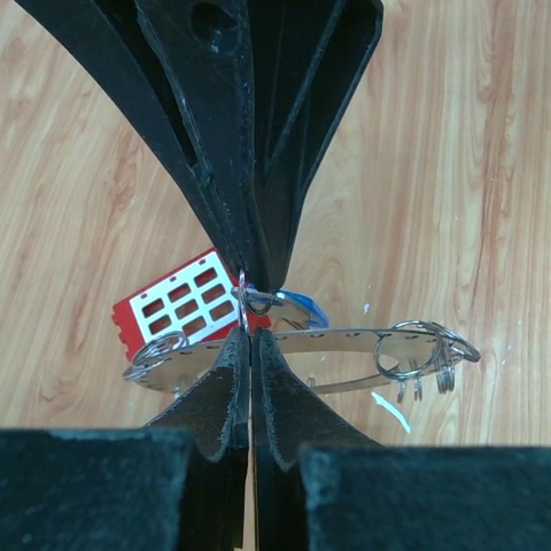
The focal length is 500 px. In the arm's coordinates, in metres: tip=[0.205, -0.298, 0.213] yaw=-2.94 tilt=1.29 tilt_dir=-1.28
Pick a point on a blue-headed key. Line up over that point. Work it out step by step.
Blue-headed key: pixel (307, 308)
Where the gripper would land: (343, 417)
Error right in the picture ≈ 0.014 m (measured in the arm's xy plane; from this camera angle, the point appears left of the landing spot)
Error up in the picture ≈ 0.013 m
Picture right, in the arm's axes = (cos(yaw), sin(yaw)) = (cos(-2.94), sin(-2.94)) = (-0.980, -0.200)
Picture up, in the arm's axes = (-sin(yaw), cos(yaw)) = (0.200, -0.980)
Move = error right · picture right + error up · picture up = 0.014 · (-0.980, -0.200) + 0.013 · (0.200, -0.980) = (-0.011, -0.016) m
New position = tip + move = (0.205, -0.298) + (-0.011, -0.016) = (0.194, -0.314) m
Length of the move = √((-0.011)² + (-0.016)²) = 0.019 m
Lined up already (within 0.02 m)? 0.019 < 0.02, so yes
